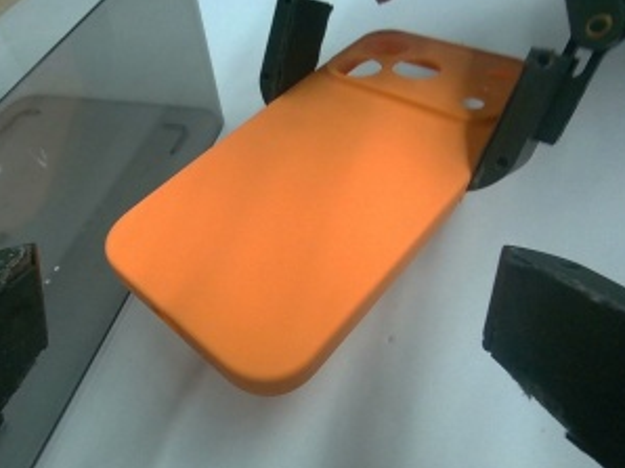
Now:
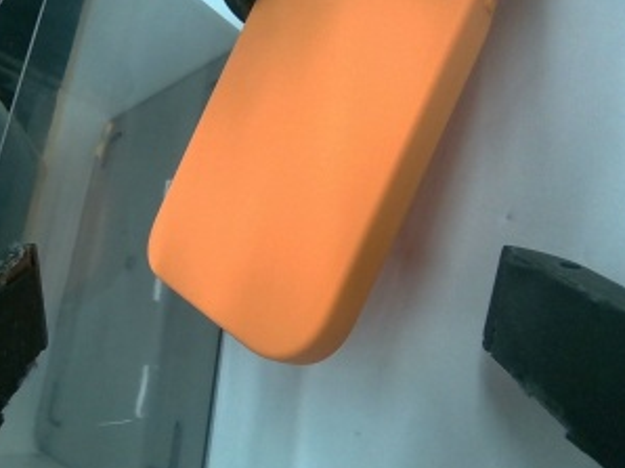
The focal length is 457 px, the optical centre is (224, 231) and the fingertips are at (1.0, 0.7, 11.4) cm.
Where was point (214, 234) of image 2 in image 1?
[202, 250]
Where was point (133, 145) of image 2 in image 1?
[51, 129]
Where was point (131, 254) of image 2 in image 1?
[5, 231]
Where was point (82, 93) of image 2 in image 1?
[14, 36]
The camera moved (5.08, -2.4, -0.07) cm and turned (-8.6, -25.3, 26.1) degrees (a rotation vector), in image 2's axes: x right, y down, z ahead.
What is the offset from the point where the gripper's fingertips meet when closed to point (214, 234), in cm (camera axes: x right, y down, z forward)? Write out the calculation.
Same point in image 1: (202, 250)
Lens distortion: small
Corrected for the turn = (202, 250) rotated by (8.6, 25.3, -26.1) degrees = (402, 141)
Disparity in x = 402 - 214 = 188 px
Pixels from centre = 402 - 224 = 178 px
Depth = (focal length · move right - pixels from centre · move ahead) / disparity = (457 · 5.08 - 178 · (-0.07)) / 188 = (2321.56 - (-12.46)) / 188 = 2334.02 / 188 = 12.4 cm
Right of the camera = (x - centre x) · depth / focal length = (214 - 224) · 12.4 / 457 = -0.3 cm
Down from the camera = (y - centre y) · depth / focal length = (234 - 231) · 12.4 / 457 = 0.1 cm
Offset = (right, down, depth) - fingertips = (-0.3, 0.1, 12.4) - (1.0, 0.7, 11.4) = (-1.3, -0.6, 1.0) cm
Between the fingers? maybe
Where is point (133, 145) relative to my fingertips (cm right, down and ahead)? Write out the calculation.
Same point in image 1: (51, 129)
Lens distortion: small
Corrected for the turn = (51, 129) rotated by (8.6, 25.3, -26.1) degrees = (211, 107)
Disparity in x = 211 - 133 = 78 px
Pixels from centre = 211 - 224 = -13 px
Depth = (focal length · move right - pixels from centre · move ahead) / disparity = (457 · 5.08 - (-13) · (-0.07)) / 78 = (2321.56 - 0.91) / 78 = 2320.65 / 78 = 29.8 cm
Right of the camera = (x - centre x) · depth / focal length = (133 - 224) · 29.8 / 457 = -5.9 cm
Down from the camera = (y - centre y) · depth / focal length = (145 - 231) · 29.8 / 457 = -5.6 cm
Offset = (right, down, depth) - fingertips = (-5.9, -5.6, 29.8) - (1.0, 0.7, 11.4) = (-6.9, -6.3, 18.4) cm
Between the fingers? no
